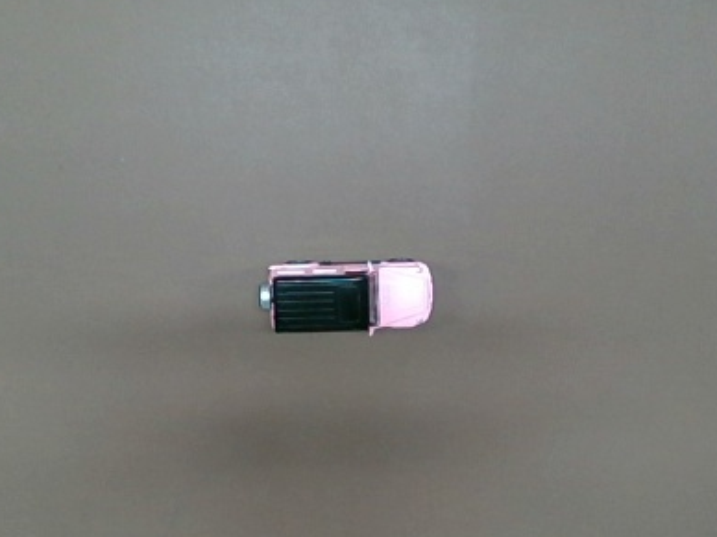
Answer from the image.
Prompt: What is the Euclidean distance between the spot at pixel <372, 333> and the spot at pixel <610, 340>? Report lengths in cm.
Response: 19.2

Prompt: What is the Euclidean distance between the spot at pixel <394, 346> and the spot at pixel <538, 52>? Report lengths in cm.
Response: 24.8

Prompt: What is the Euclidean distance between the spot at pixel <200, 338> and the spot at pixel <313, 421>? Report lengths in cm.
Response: 11.5

